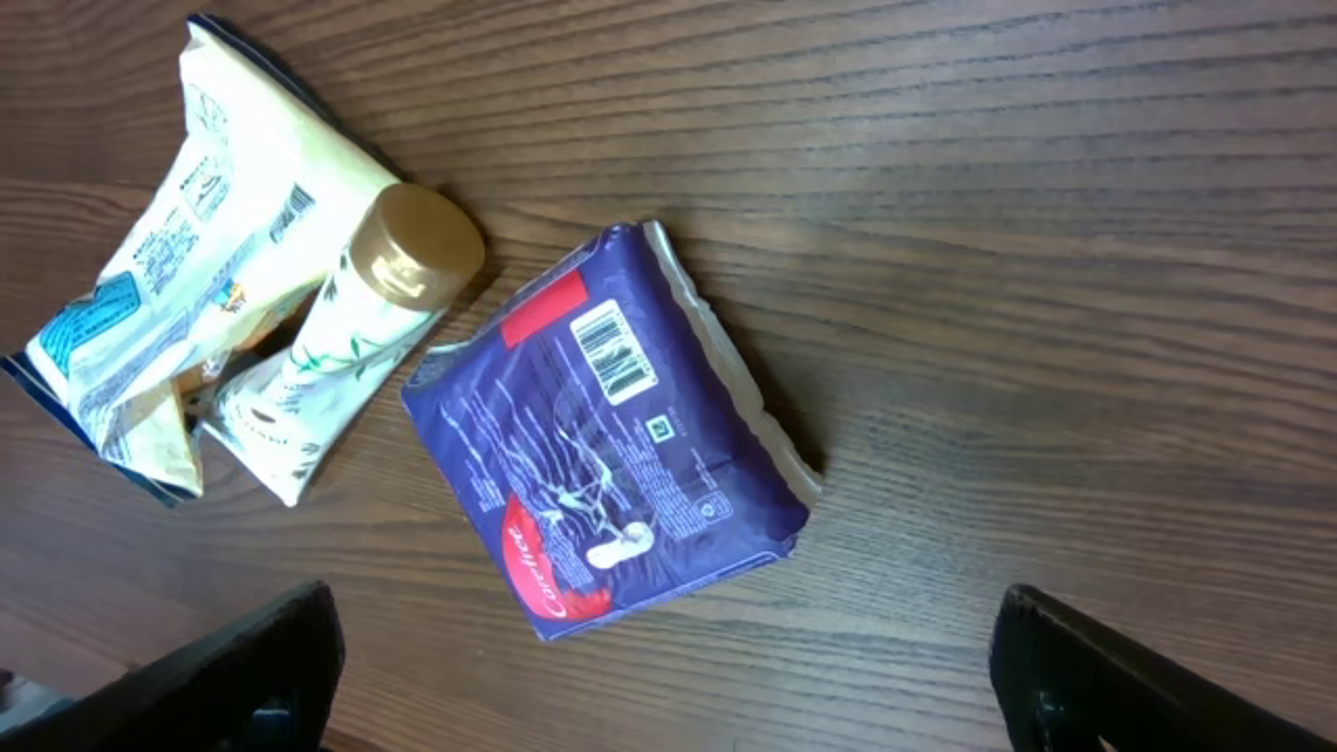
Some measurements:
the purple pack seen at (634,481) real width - 12 cm
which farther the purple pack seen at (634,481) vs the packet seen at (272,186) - the packet
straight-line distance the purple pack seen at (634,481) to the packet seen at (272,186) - 21 cm
